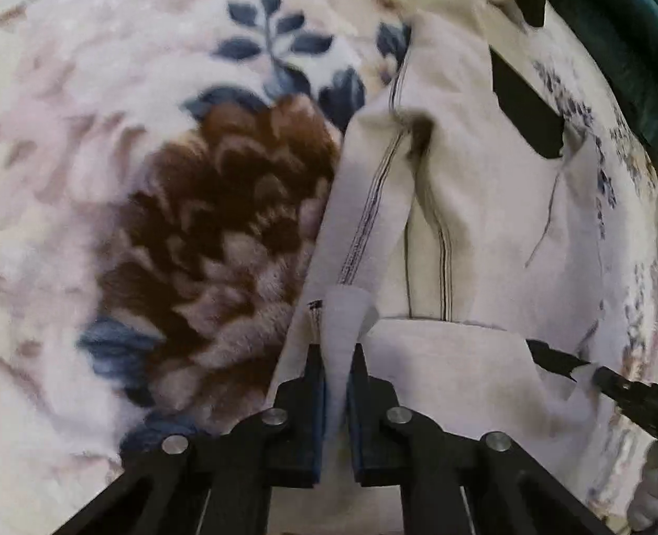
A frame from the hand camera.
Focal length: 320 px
the floral blanket at pixel <119, 174> z distance from camera: 108 mm
the large brown flower at pixel <225, 226> z distance from camera: 127 mm
d(the spot at <474, 464>, the large brown flower at pixel <225, 226>): 122 mm
depth to the small cream garment at pixel <465, 205>: 141 mm
distance camera to the spot at <213, 128>: 127 mm
the spot at <133, 140> distance from lens: 110 mm
extra depth of the spot at <370, 195> over the spot at <366, 399>: 57 mm
